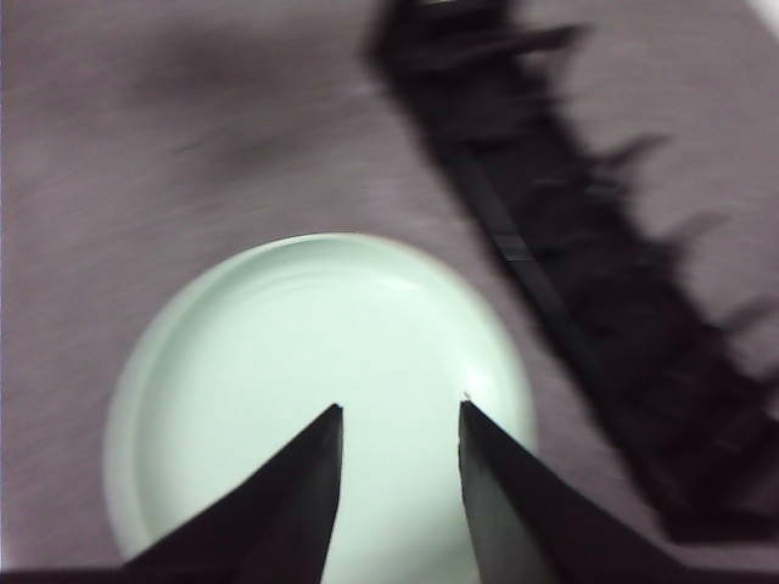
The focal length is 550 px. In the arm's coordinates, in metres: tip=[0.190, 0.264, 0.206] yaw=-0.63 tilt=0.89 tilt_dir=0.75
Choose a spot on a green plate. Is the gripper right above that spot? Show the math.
Green plate: pixel (315, 366)
Spot straight below the gripper: (312, 513)
Error right in the picture ≈ -0.005 m
Error up in the picture ≈ 0.077 m
Picture right, in the arm's axes = (cos(yaw), sin(yaw)) = (cos(-0.63), sin(-0.63)) = (0.808, -0.589)
Picture up, in the arm's axes = (-sin(yaw), cos(yaw)) = (0.589, 0.808)
Move = error right · picture right + error up · picture up = -0.005 · (0.808, -0.589) + 0.077 · (0.589, 0.808) = (0.041, 0.065) m
Target = tip + move = (0.190, 0.264) + (0.041, 0.065) = (0.231, 0.329) m
Distance to move = √(0.041² + 0.065²) = 0.077 m
Lined up (within 0.02 m)? 0.077 ≥ 0.02, so no
